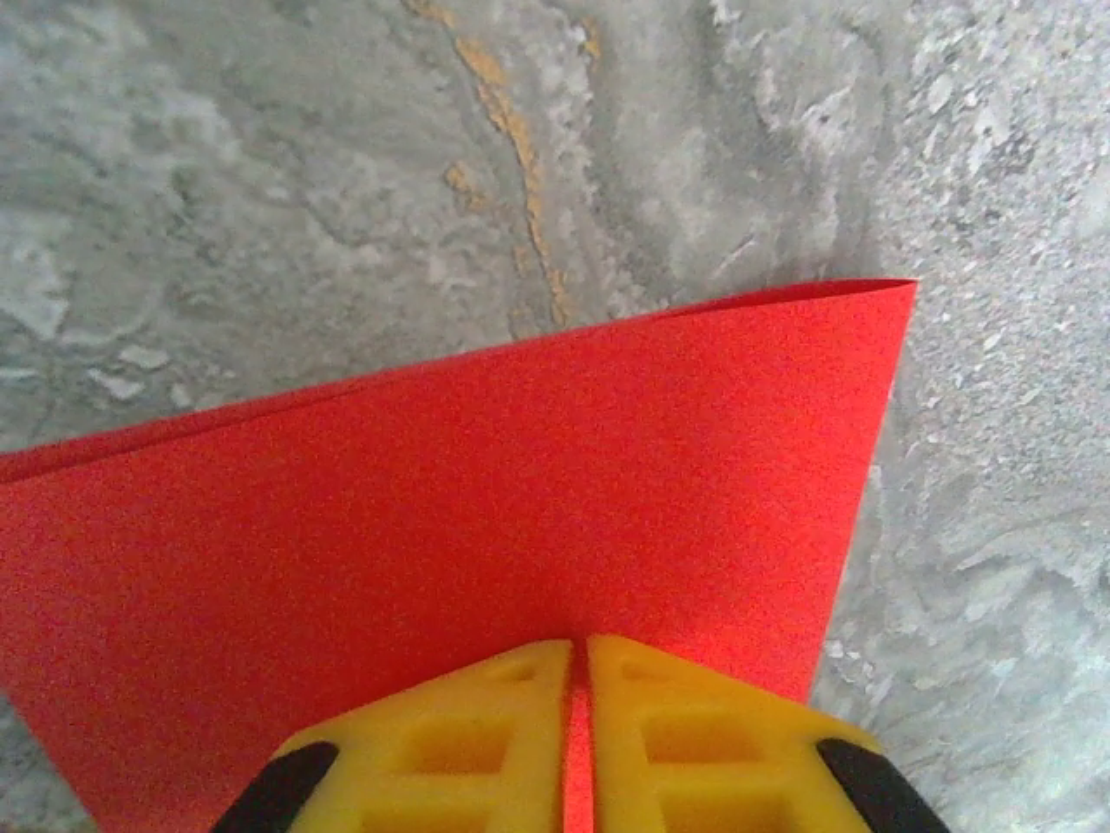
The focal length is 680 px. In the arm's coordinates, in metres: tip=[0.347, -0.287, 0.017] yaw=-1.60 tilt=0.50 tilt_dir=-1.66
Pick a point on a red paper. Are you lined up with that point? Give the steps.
Red paper: pixel (229, 577)
Where the gripper would land: (571, 671)
Offset right in the picture ≈ -0.036 m
Offset up in the picture ≈ 0.033 m
Picture right, in the arm's axes = (cos(yaw), sin(yaw)) = (cos(-1.60), sin(-1.60)) = (-0.029, -1.000)
Picture up, in the arm's axes = (-sin(yaw), cos(yaw)) = (1.000, -0.029)
Move = offset right × picture right + offset up × picture up = -0.036 × (-0.029, -1.000) + 0.033 × (1.000, -0.029) = (0.034, 0.035) m
New position = tip + move = (0.347, -0.287) + (0.034, 0.035) = (0.381, -0.252) m
Length of the move = √(0.034² + 0.035²) = 0.049 m
Lined up (within 0.02 m)? 0.049 ≥ 0.02, so no
